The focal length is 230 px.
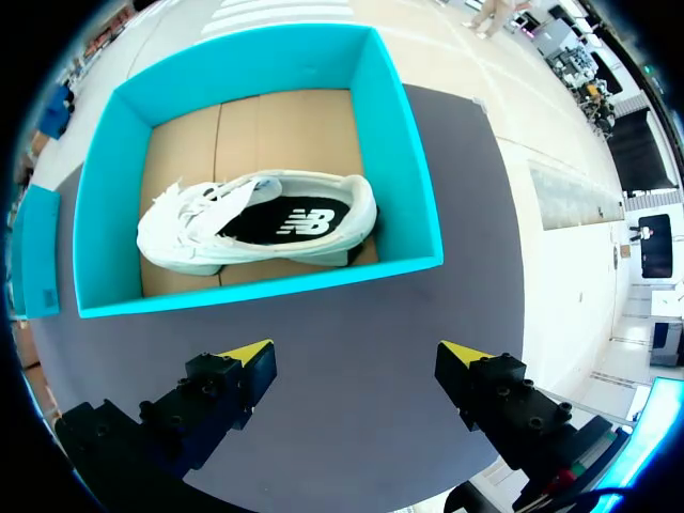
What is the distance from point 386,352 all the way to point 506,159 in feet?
5.897

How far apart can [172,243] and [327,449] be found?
36.7 centimetres

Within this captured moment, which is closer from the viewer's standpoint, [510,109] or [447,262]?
[447,262]

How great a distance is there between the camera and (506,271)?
0.353 m

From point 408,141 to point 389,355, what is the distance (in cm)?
26.8

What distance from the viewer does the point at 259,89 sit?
24.1 cm

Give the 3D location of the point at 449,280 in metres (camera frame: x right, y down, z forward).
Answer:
(0.141, 0.027, 0.321)

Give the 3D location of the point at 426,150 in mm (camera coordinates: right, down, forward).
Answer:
(115, -185, 324)

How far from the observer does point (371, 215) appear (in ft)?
0.587

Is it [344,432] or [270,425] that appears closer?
[270,425]

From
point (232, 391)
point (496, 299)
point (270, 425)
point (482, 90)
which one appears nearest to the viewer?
point (232, 391)

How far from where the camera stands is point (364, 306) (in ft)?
0.957

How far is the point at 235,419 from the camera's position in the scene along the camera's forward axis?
61 mm

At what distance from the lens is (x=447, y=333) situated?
320 mm

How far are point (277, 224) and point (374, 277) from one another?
0.413ft

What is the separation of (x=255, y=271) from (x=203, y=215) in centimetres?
12.0

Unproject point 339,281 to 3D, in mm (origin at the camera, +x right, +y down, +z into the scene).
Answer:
(-11, 12, 147)

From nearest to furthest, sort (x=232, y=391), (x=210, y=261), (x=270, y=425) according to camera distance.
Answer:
1. (x=232, y=391)
2. (x=210, y=261)
3. (x=270, y=425)

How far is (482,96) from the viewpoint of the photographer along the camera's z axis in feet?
4.372

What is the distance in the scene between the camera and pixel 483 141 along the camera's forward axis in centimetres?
35.9

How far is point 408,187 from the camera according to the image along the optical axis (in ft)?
0.612

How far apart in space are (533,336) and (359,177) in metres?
2.010

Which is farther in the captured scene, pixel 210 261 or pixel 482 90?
pixel 482 90
